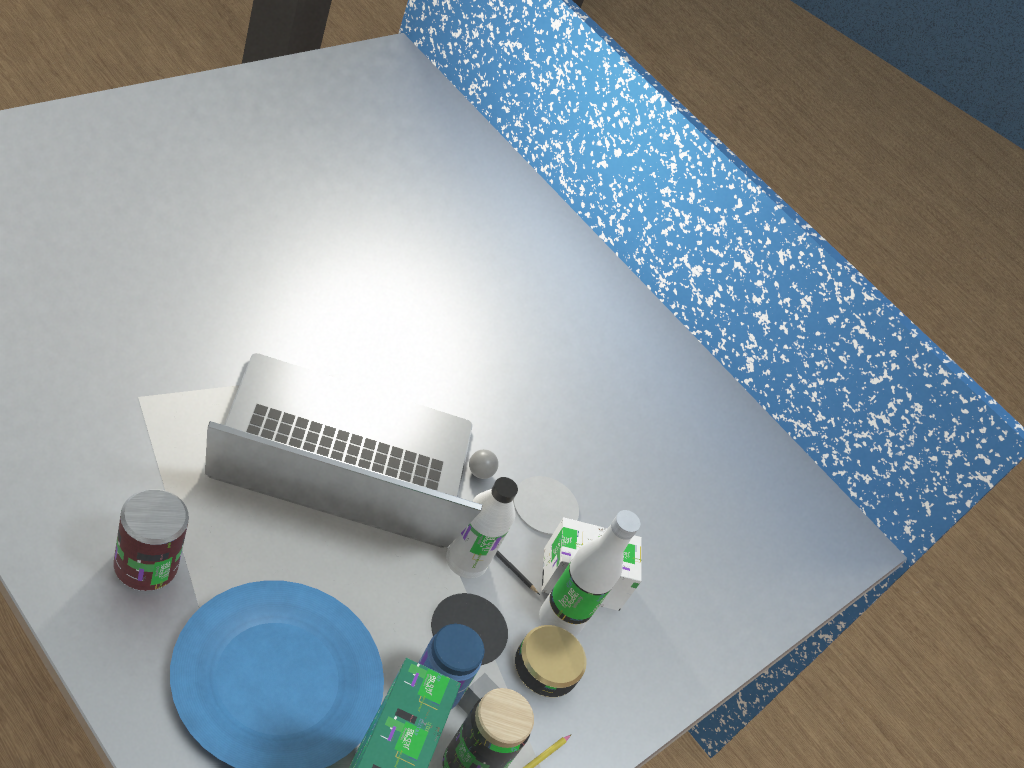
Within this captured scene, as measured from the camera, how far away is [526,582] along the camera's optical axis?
5.238 feet

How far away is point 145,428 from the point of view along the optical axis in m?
1.570

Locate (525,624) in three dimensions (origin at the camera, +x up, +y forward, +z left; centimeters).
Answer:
(-30.7, 156.1, -1.7)

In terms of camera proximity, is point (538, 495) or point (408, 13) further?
point (408, 13)

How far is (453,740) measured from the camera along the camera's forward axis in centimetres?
137.3

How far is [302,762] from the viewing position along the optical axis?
1.340 meters

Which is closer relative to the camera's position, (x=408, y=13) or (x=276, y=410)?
(x=276, y=410)

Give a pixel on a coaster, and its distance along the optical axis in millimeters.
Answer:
(544,504), 1692 millimeters

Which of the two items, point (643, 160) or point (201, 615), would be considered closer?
point (201, 615)

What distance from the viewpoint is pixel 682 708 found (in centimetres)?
155.5

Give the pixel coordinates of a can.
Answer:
(150, 539)

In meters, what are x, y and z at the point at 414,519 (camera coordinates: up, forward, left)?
(-0.167, 1.506, 0.120)

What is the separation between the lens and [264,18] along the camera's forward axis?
2874mm

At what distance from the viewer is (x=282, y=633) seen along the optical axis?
4.728ft

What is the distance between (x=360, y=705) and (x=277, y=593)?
0.170 m

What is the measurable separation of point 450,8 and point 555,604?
3.870 ft

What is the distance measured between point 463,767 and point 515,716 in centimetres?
9.6

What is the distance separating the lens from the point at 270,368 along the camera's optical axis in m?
1.682

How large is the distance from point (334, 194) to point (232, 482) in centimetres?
60.7
